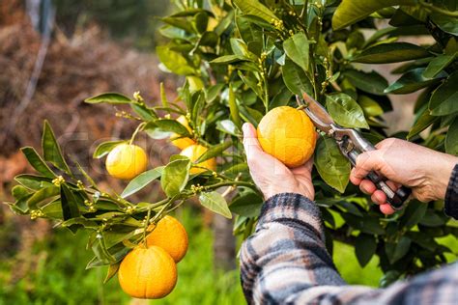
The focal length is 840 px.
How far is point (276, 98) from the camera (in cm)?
114.6
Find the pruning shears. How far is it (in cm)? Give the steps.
Position in the image: (351, 147)
Edges: (299, 96), (404, 202)
Size in the image = sqrt((404 - 299)^2 + (202 - 96)^2) = 149 px
True size ≈ 19.5 cm
Depth = focal length * true size / size in the image = 840 * 19.5 / 149 = 109.9 cm
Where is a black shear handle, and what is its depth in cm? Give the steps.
Position in the image: (383, 185)
Edges: (348, 153), (404, 202)
Size in the image = sqrt((404 - 348)^2 + (202 - 153)^2) = 74 px
True size ≈ 9.8 cm
Depth = focal length * true size / size in the image = 840 * 9.8 / 74 = 111.2 cm
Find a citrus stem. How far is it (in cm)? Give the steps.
Position in the image: (232, 183)
Edges: (205, 186), (255, 186)
Size in the image = 255 - 205 = 50 px
True size ≈ 6.8 cm
Depth = focal length * true size / size in the image = 840 * 6.8 / 50 = 114.2 cm
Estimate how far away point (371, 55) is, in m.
1.092
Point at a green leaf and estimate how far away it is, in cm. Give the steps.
Position in the image: (390, 53)
Edges: (352, 59), (426, 50)
Size in the image = sqrt((426 - 352)^2 + (59 - 50)^2) = 75 px
True size ≈ 9.8 cm
Depth = focal length * true size / size in the image = 840 * 9.8 / 75 = 109.8 cm
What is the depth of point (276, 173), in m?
1.059
